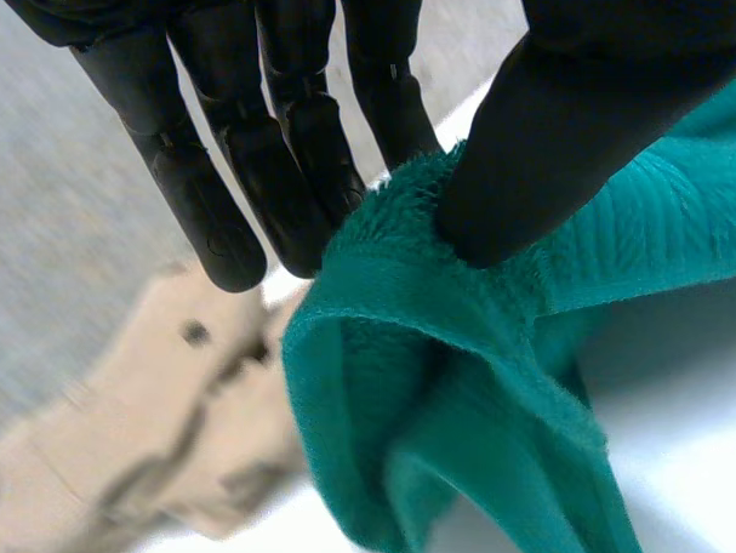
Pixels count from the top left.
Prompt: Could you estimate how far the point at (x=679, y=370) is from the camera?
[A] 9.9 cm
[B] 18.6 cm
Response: B

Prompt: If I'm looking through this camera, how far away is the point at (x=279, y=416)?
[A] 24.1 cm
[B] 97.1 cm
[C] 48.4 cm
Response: A

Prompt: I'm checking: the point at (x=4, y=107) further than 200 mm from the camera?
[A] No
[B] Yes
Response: B

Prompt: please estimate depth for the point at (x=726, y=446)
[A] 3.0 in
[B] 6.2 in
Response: B

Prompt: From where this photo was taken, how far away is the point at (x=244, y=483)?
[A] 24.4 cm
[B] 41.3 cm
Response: A

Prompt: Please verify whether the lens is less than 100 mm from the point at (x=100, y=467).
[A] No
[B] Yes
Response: A

